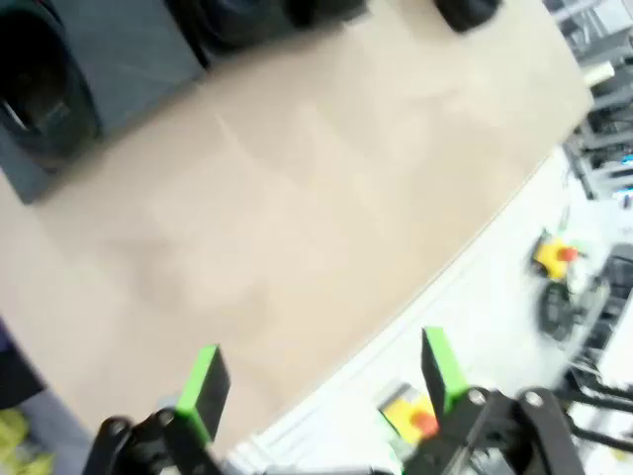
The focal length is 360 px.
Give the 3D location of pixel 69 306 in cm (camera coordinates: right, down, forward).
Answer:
(-25.7, 6.5, 30.6)

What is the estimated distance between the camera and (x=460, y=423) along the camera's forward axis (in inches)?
3.28

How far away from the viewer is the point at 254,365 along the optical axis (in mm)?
375

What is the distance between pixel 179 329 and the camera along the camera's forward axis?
0.348m

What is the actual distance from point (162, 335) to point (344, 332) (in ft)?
0.677

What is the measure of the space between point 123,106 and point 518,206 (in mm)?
780

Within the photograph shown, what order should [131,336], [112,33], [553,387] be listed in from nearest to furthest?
[112,33] → [131,336] → [553,387]

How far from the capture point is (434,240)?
1.530 ft

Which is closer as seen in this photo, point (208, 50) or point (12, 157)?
point (12, 157)

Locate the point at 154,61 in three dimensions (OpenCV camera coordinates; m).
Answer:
(-0.150, -0.167, 0.278)

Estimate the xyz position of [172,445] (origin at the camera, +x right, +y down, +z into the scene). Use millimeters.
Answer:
(-41, 57, 84)

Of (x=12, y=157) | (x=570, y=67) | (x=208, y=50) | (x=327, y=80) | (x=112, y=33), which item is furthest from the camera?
(x=570, y=67)

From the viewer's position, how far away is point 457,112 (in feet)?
1.617

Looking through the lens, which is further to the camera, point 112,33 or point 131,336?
point 131,336

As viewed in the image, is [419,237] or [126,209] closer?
[126,209]

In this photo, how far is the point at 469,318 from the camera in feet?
2.185

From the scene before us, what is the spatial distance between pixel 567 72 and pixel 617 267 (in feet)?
8.321

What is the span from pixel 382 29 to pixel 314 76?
14.8 cm

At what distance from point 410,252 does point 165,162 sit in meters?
0.314

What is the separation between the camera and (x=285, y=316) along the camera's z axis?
15.37 inches

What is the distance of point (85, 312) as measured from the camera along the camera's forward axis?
312 mm

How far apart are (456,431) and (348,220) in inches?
13.79

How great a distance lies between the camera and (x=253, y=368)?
0.374 meters
